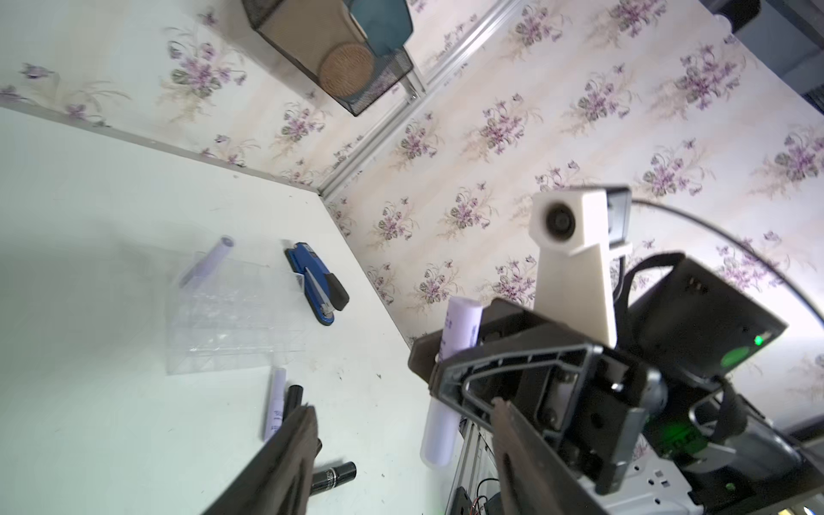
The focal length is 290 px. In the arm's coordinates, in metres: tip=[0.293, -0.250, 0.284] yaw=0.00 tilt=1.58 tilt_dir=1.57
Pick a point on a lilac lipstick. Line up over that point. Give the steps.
Lilac lipstick: pixel (214, 258)
Where the gripper would land: below the picture
Gap right in the picture ≈ -0.089 m
Gap up in the picture ≈ 0.213 m
Picture right, in the arm's axes = (cos(yaw), sin(yaw)) = (cos(0.00), sin(0.00)) = (1.000, 0.000)
Picture up, in the arm's axes = (-sin(yaw), cos(yaw)) = (0.000, 1.000)
Move = gap right × picture right + gap up × picture up = -0.089 × (1.000, 0.000) + 0.213 × (0.000, 1.000) = (-0.089, 0.213) m
New position = tip + move = (0.293, -0.250) + (-0.089, 0.213) = (0.204, -0.037) m
Distance to move = √((-0.089)² + 0.213²) = 0.231 m
Lined up already (within 0.02 m)? 0.231 ≥ 0.02, so no
